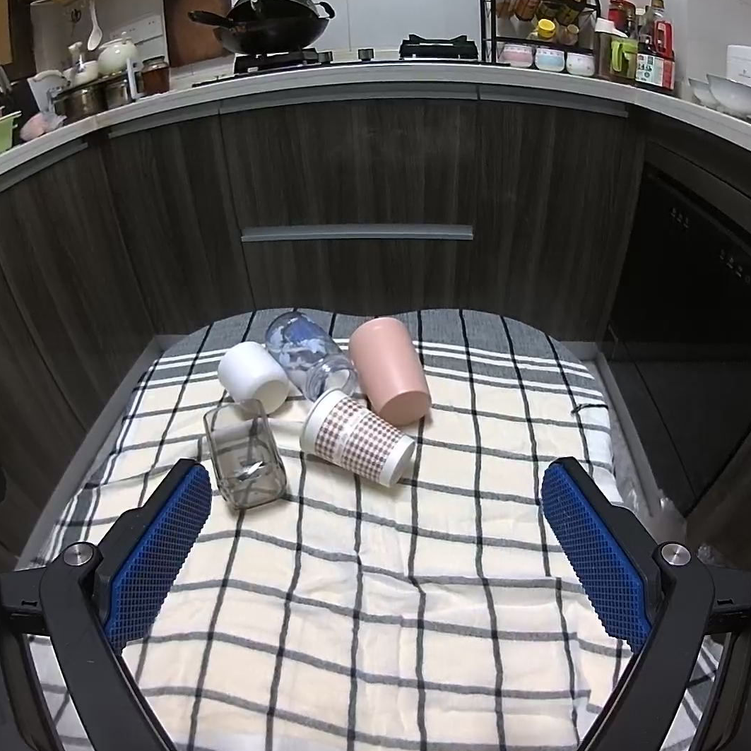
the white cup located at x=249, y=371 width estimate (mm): 85
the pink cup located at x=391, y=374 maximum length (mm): 125
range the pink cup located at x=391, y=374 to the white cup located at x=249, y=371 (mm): 154
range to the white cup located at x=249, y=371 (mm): 462
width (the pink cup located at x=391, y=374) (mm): 67
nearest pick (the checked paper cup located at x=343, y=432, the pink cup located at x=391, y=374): checked paper cup
